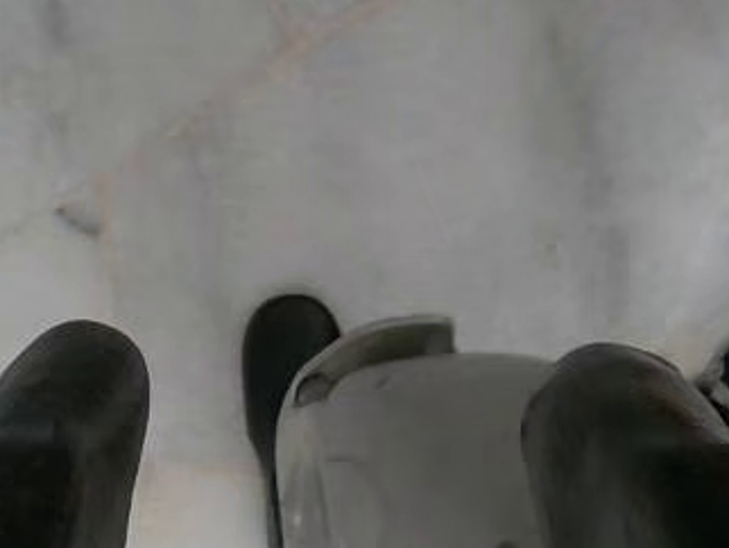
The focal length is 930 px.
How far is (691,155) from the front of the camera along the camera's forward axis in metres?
0.671

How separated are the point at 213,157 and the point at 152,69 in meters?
0.070

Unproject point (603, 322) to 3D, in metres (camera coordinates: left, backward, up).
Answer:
(-0.165, -0.661, -0.035)

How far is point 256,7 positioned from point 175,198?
0.447ft

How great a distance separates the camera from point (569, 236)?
0.656 metres

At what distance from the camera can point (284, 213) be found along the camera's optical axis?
0.622 meters

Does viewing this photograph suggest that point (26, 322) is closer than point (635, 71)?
Yes

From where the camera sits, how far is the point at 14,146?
594 millimetres

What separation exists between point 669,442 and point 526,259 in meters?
0.575

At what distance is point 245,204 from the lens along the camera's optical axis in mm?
617

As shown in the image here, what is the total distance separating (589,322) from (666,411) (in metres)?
0.584

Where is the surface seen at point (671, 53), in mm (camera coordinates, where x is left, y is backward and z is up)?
(-209, -668, 150)

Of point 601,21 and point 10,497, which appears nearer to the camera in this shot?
point 10,497

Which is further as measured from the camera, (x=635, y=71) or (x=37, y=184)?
(x=635, y=71)

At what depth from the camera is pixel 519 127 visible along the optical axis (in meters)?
0.649

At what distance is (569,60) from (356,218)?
18.1 centimetres

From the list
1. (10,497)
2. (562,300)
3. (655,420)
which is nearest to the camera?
(10,497)

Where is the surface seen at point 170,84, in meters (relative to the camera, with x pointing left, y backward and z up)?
(0.129, -0.610, 0.124)

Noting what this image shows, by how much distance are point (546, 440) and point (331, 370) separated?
0.240m

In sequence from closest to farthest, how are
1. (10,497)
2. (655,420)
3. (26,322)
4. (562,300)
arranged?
1. (10,497)
2. (655,420)
3. (26,322)
4. (562,300)

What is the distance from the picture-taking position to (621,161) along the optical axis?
66.2 cm

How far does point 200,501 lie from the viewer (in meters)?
0.607

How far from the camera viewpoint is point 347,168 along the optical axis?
62.9 cm
